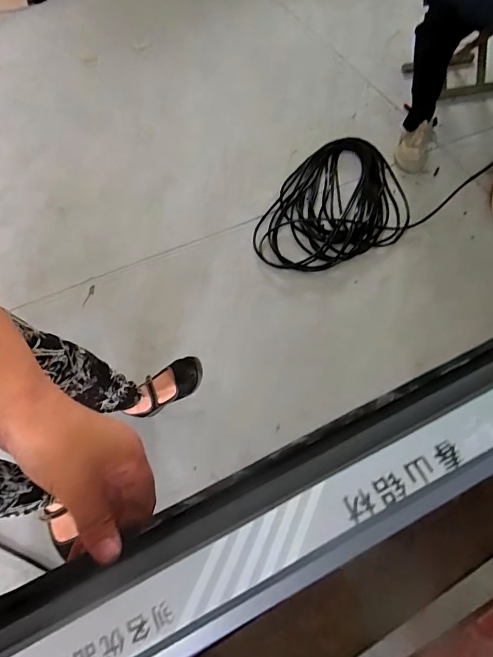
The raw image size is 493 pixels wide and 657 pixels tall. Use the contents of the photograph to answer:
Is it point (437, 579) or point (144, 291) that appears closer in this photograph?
point (437, 579)

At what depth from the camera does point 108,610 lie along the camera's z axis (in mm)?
190

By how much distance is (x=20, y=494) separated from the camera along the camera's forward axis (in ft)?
2.57

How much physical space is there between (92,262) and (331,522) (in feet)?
4.11

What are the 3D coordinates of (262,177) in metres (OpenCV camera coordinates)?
(0.056, -0.567, 1.521)

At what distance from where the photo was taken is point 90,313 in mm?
1228

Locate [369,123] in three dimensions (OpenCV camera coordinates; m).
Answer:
(0.449, -0.755, 1.503)

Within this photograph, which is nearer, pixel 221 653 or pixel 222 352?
pixel 221 653

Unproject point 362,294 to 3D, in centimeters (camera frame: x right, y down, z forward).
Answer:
(33.7, -10.2, 120.7)

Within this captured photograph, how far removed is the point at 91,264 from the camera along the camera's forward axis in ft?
4.23

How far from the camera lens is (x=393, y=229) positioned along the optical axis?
1306mm

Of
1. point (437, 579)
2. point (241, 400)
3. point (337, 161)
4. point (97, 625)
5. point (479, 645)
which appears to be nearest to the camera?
point (97, 625)

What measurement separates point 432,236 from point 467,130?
2.022 feet

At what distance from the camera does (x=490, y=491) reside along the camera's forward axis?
30.8 cm

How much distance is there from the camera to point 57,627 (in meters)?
0.19

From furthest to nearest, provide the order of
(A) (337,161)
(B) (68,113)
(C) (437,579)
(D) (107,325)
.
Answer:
(B) (68,113), (A) (337,161), (D) (107,325), (C) (437,579)

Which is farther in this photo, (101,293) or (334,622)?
(101,293)

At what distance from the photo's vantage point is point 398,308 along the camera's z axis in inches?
46.62

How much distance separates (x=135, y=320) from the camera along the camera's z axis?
1215 millimetres

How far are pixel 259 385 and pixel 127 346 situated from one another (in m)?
0.43

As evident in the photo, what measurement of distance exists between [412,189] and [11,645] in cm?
150.8

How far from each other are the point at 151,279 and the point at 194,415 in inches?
18.95

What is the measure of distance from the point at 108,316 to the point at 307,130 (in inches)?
40.57
